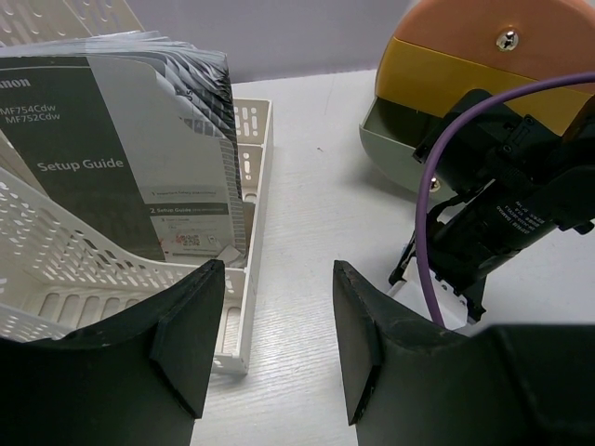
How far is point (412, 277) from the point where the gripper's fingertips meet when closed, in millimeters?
180

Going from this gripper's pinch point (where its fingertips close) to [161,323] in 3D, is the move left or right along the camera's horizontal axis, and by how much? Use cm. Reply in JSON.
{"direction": "left", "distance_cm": 2.4}

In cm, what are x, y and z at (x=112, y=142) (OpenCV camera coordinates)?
(-14.9, -7.0, 30.4)

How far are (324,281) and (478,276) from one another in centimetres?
18.1

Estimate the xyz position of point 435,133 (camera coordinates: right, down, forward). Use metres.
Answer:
(0.112, -0.072, 0.281)

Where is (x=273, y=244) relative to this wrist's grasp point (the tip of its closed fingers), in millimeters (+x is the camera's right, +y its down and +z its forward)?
(-16, 7, 319)

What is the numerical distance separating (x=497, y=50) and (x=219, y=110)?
0.977 ft

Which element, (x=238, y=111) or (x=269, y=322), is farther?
(x=238, y=111)

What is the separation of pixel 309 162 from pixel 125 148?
0.288 m

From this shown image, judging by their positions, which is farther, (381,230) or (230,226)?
(381,230)

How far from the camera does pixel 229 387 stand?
0.381 metres

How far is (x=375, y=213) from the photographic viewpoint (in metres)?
0.499

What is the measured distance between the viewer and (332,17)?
0.575 meters

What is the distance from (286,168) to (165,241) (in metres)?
0.208

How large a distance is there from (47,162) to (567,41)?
49.3 cm

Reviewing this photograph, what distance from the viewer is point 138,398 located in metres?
0.069

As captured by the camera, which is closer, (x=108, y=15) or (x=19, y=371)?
(x=19, y=371)

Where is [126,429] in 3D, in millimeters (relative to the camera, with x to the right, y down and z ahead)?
(-32, 39, 70)

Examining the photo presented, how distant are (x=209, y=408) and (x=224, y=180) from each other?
0.759 feet

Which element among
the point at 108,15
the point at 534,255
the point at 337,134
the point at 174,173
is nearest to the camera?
the point at 174,173

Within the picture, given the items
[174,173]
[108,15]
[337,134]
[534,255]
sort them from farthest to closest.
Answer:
[337,134] → [534,255] → [108,15] → [174,173]

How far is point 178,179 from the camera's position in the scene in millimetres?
335

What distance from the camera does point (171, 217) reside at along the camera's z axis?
0.381 m

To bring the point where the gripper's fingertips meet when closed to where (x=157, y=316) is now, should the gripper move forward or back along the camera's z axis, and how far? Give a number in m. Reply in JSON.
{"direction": "back", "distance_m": 0.063}

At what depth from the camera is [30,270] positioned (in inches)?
15.34

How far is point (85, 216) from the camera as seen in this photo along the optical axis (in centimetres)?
37.3

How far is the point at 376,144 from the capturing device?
452 mm
